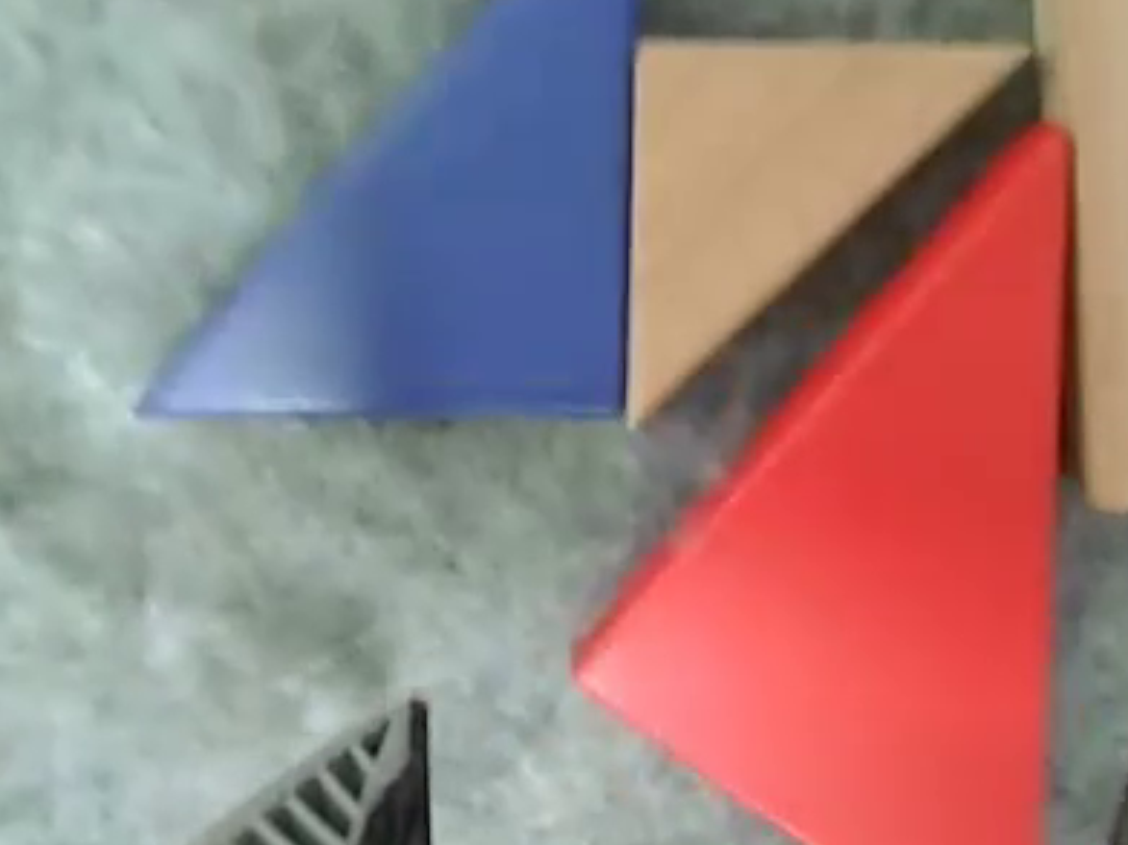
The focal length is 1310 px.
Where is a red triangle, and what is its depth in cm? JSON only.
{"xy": [838, 635], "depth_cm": 12.1}
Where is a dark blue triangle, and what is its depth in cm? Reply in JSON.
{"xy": [445, 281], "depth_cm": 11.1}
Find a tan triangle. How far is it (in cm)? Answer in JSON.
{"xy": [765, 139], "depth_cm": 10.5}
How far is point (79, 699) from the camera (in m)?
0.135
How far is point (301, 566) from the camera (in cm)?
12.8
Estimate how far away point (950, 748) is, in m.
0.124
